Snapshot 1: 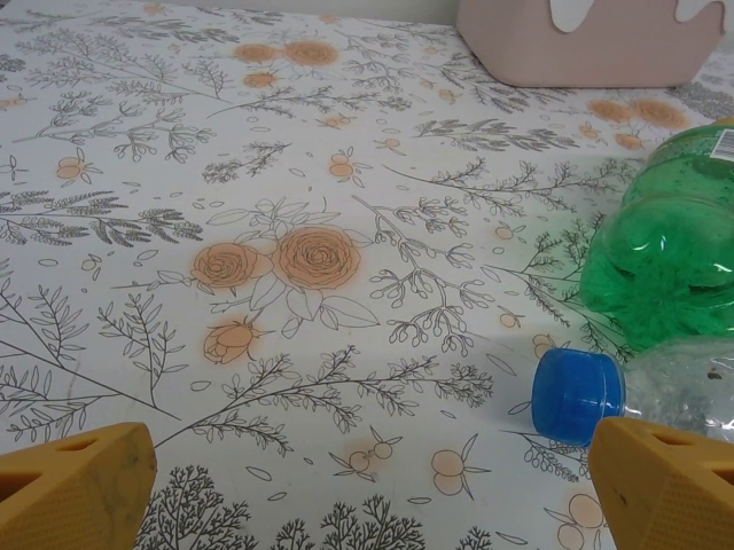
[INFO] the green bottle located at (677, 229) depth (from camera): 0.162 meters
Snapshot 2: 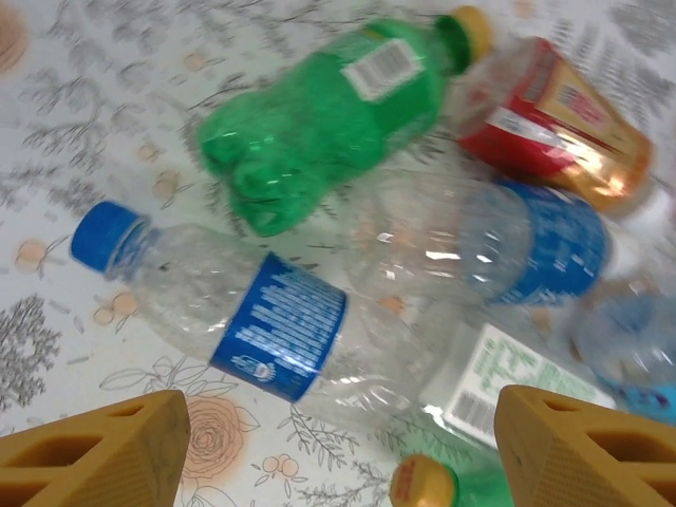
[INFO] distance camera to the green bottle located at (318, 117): 0.174 meters
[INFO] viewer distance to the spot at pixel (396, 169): 0.244 meters
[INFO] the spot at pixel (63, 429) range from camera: 0.073 meters
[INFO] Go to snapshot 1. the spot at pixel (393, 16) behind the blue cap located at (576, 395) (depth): 0.285 meters
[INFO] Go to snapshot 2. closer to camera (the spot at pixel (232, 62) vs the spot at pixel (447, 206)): The spot at pixel (447, 206)
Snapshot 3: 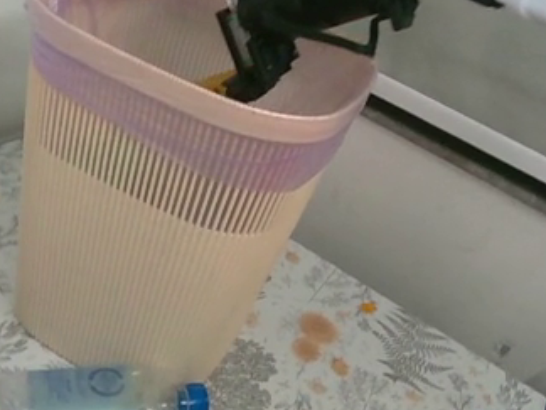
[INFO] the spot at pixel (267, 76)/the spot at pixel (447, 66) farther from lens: The spot at pixel (447, 66)
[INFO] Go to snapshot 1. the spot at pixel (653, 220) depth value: 0.169 meters
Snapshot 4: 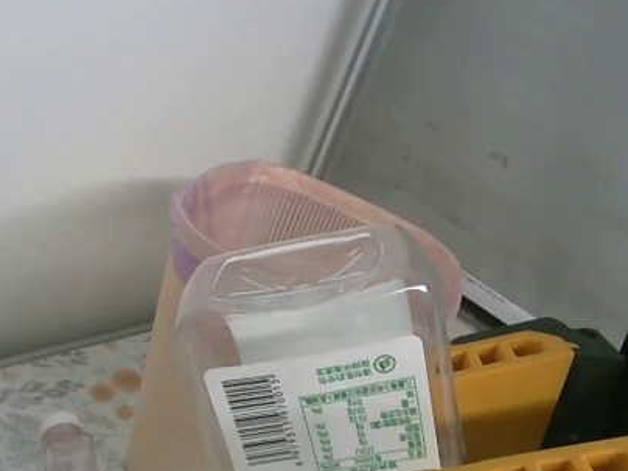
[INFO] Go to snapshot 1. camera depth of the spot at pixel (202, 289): 0.191 meters
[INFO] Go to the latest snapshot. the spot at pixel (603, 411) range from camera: 0.201 meters
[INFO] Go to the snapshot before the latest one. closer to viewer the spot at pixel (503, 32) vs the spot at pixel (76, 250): The spot at pixel (76, 250)
